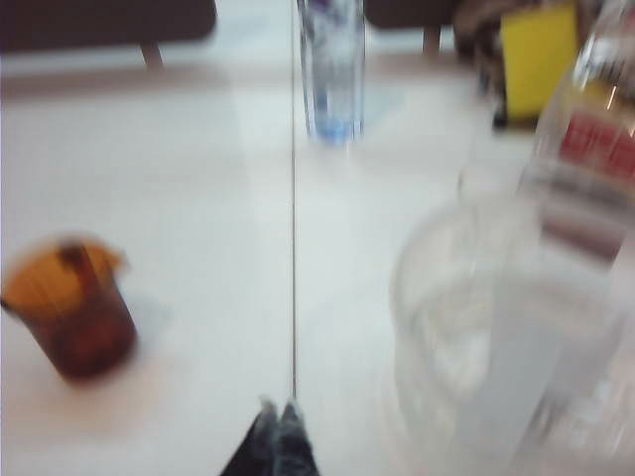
From the lens, the small amber measuring cup located at (x=86, y=334) is about 25.3 cm away.
